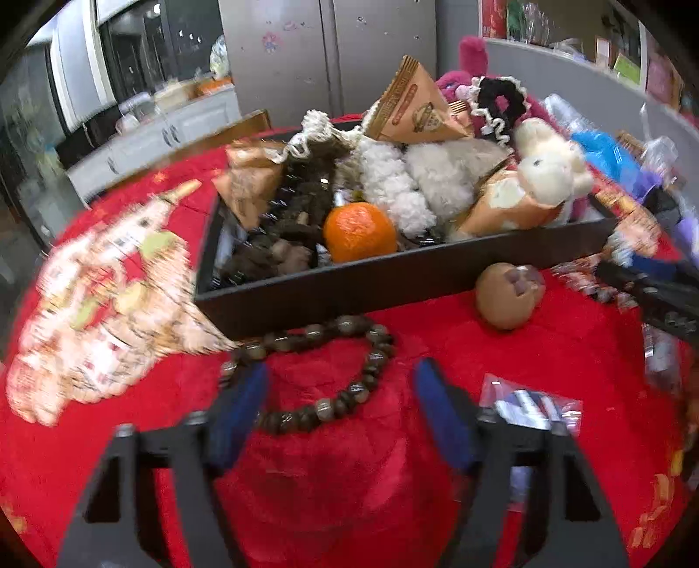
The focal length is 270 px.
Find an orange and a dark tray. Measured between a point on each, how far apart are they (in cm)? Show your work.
Orange: pixel (358, 231), depth ≈ 12.3 cm
Dark tray: pixel (319, 294), depth ≈ 11.9 cm
Gap across the image ≈ 3.4 cm
Depth gap = 12.3 - 11.9 = 0.4 cm
Straight-line distance = sqrt(gap across the image^2 + depth gap^2) = sqrt(3.4^2 + 0.4^2) = 3.4 cm
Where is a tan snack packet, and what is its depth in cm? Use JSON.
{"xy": [413, 113], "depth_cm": 12.7}
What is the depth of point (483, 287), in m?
0.125
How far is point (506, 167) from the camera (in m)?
0.119
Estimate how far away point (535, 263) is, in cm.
13.9
